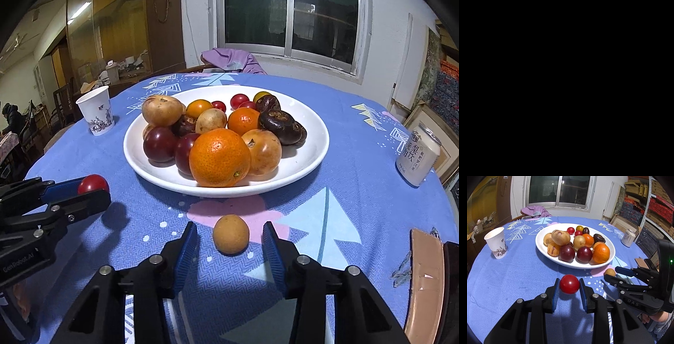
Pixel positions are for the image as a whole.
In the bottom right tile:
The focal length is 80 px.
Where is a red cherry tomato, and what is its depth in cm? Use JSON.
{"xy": [569, 283], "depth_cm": 10.6}
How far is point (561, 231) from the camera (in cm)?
17.0
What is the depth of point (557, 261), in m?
0.156
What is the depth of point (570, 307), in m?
0.129
